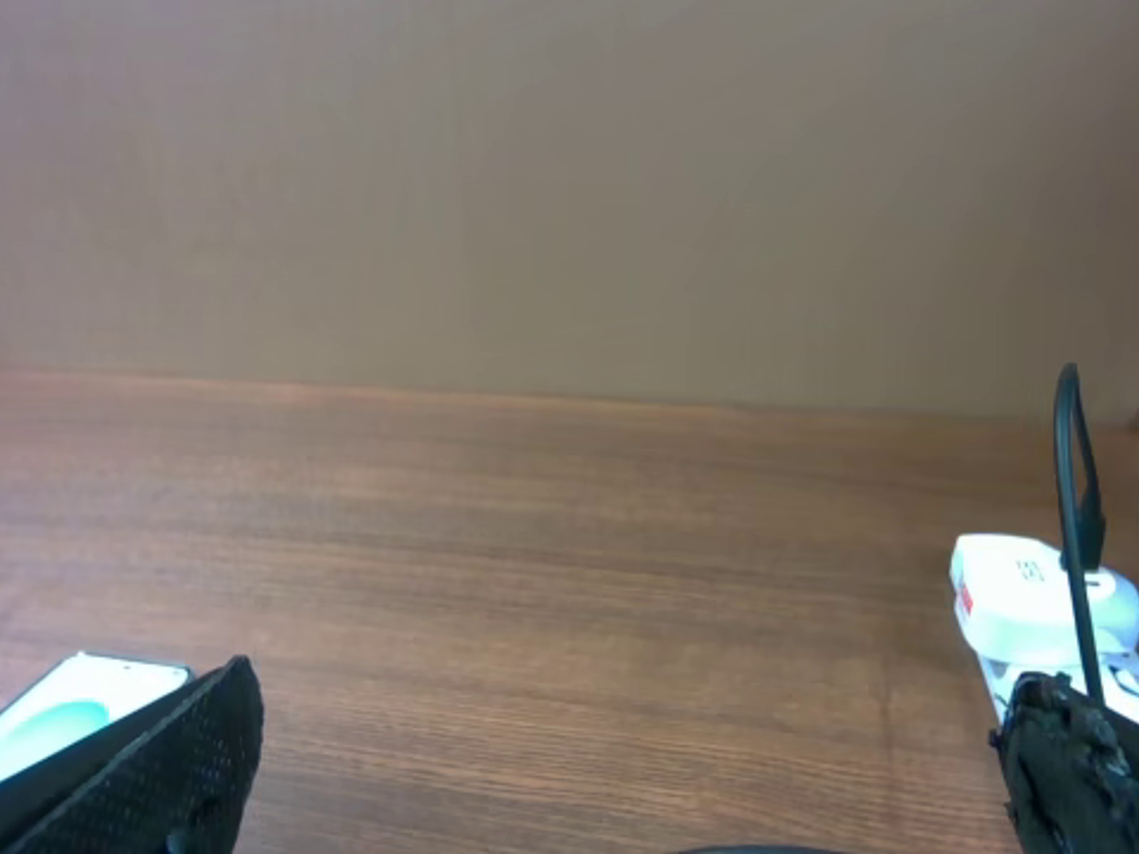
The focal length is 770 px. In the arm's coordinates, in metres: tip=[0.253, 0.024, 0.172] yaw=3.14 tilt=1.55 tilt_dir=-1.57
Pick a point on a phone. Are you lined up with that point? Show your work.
Phone: pixel (96, 689)
Spot straight below the gripper: below the picture
Gap right in the picture: about -0.239 m
Gap up in the picture: about 0.185 m
Picture right, in the arm's axes = (cos(yaw), sin(yaw)) = (cos(3.14), sin(3.14)) = (-1.000, 0.002)
Picture up, in the arm's axes = (-sin(yaw), cos(yaw)) = (-0.002, -1.000)
Move = gap right * picture right + gap up * picture up = -0.239 * (-1.000, 0.002) + 0.185 * (-0.002, -1.000) = (0.239, -0.185) m
Target = tip + move = (0.253, 0.024) + (0.239, -0.185) = (0.492, -0.161) m
Distance to move = sqrt(0.239^2 + (-0.185)^2) = 0.302 m
Lined up (within 0.02 m)? 0.302 >= 0.02, so no
